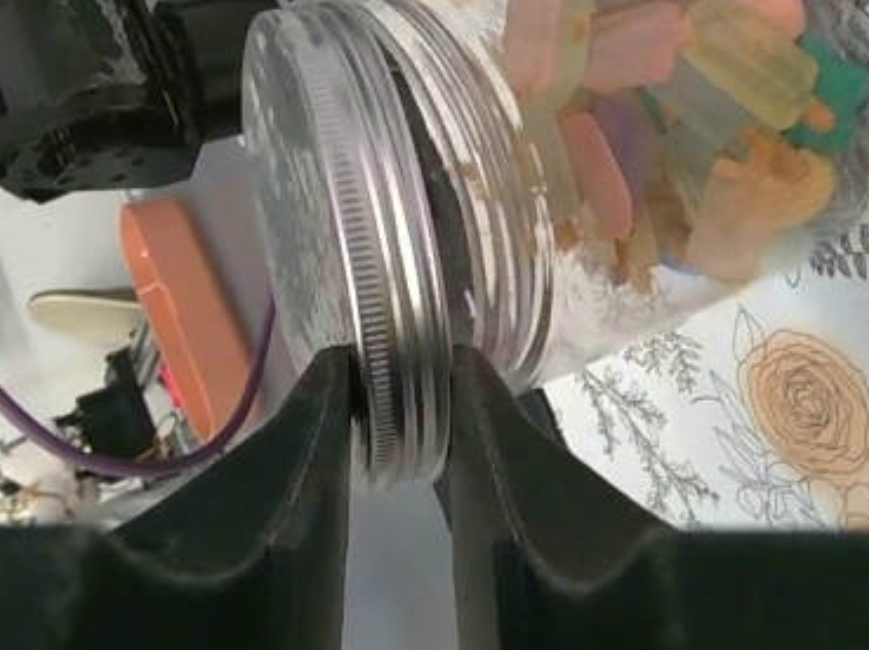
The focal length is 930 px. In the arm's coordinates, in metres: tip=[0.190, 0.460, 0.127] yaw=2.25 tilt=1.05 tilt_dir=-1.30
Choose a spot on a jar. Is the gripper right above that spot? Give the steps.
Jar: at (533, 154)
Where the gripper would land: (532, 320)
Error right in the image ≈ -0.003 m
Error up in the image ≈ 0.031 m
Image right, in the arm's axes = (cos(yaw), sin(yaw)) = (cos(2.25), sin(2.25)) = (-0.628, 0.778)
Image up, in the arm's axes = (-sin(yaw), cos(yaw)) = (-0.778, -0.628)
Move = error right * image right + error up * image up = -0.003 * (-0.628, 0.778) + 0.031 * (-0.778, -0.628) = (-0.022, -0.022) m
Goal = tip + move = (0.190, 0.460) + (-0.022, -0.022) = (0.168, 0.438) m
Length of the move = sqrt((-0.022)^2 + (-0.022)^2) = 0.031 m
Lined up (within 0.02 m)? 0.031 >= 0.02, so no
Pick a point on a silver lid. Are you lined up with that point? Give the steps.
Silver lid: at (345, 213)
Where the gripper would land: (532, 320)
Error right in the image ≈ -0.008 m
Error up in the image ≈ 0.027 m
Image right, in the arm's axes = (cos(yaw), sin(yaw)) = (cos(2.25), sin(2.25)) = (-0.628, 0.778)
Image up, in the arm's axes = (-sin(yaw), cos(yaw)) = (-0.778, -0.628)
Move = error right * image right + error up * image up = -0.008 * (-0.628, 0.778) + 0.027 * (-0.778, -0.628) = (-0.016, -0.023) m
Goal = tip + move = (0.190, 0.460) + (-0.016, -0.023) = (0.174, 0.437) m
Length of the move = sqrt((-0.016)^2 + (-0.023)^2) = 0.028 m
Lined up (within 0.02 m)? 0.028 >= 0.02, so no
